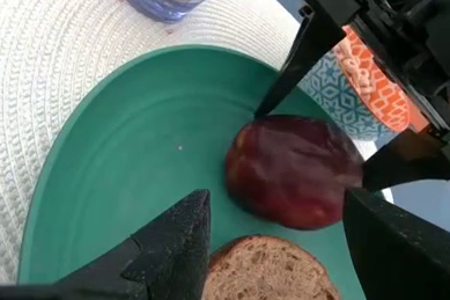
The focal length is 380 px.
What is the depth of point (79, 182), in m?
0.155
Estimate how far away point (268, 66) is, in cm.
25.3
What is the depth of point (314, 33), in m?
0.210
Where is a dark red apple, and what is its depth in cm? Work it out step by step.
Location: (292, 172)
Edges: (274, 221), (313, 118)
Apparent span = sqrt((313 - 274)^2 + (221 - 118)^2) = 110 px
Physical span ≈ 6.5 cm
Depth = focal length * physical span / apparent span = 380 * 6.5 / 110 = 22.5 cm
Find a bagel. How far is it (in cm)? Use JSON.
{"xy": [268, 291], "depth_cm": 18.8}
